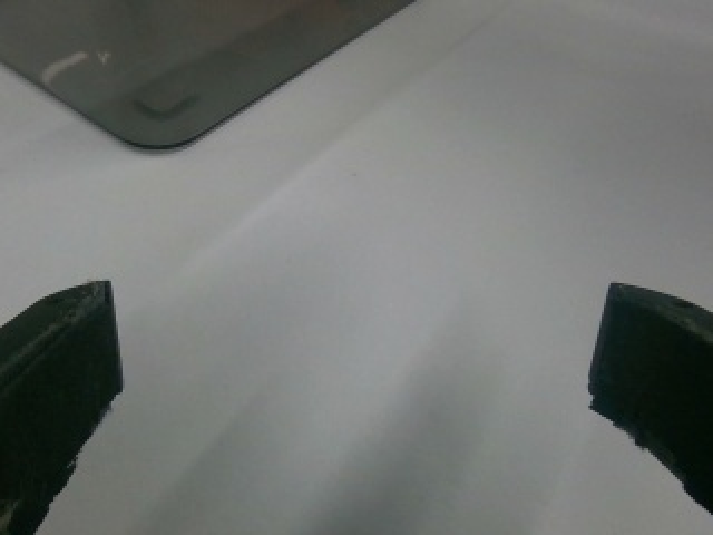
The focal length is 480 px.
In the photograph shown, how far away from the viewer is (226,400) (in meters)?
0.127

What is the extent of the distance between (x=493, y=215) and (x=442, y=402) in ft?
0.270

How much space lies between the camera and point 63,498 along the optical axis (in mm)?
106

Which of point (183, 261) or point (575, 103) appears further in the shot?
point (575, 103)

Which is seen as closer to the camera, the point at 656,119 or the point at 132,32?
the point at 132,32

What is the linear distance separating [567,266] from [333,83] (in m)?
0.129

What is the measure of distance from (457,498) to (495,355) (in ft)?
0.148

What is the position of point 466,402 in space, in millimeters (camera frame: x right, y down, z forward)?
(31, 39, 141)

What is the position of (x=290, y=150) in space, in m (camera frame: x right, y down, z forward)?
(-0.027, -0.047, 0.192)

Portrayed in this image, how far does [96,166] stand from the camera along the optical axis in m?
0.168

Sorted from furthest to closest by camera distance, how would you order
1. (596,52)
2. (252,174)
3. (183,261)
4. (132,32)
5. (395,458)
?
(596,52)
(132,32)
(252,174)
(183,261)
(395,458)

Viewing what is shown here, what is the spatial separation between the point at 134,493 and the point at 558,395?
0.119m

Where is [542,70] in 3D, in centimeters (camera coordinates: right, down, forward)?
(9.8, -10.5, 26.7)

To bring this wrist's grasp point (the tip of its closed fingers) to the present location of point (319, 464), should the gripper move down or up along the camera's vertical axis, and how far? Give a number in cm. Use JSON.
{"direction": "down", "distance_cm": 4.4}

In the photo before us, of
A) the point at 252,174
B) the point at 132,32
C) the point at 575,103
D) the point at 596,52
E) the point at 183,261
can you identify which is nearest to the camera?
the point at 183,261

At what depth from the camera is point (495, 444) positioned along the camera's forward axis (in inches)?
5.33

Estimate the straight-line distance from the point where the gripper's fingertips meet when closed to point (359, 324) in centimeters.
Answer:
3.9

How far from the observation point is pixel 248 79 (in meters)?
0.213

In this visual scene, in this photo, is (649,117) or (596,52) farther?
(596,52)

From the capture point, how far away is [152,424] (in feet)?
0.392

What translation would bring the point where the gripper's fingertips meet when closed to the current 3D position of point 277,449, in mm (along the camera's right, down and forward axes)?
(-20, 40, 10)

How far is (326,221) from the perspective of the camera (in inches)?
6.79

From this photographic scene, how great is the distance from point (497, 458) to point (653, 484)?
0.043 metres

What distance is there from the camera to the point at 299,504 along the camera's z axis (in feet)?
0.380

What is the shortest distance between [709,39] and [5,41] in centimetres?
40.1

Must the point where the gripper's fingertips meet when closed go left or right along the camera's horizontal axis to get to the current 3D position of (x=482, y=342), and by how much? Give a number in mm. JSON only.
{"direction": "right", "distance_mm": 39}

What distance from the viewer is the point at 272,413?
0.128 m
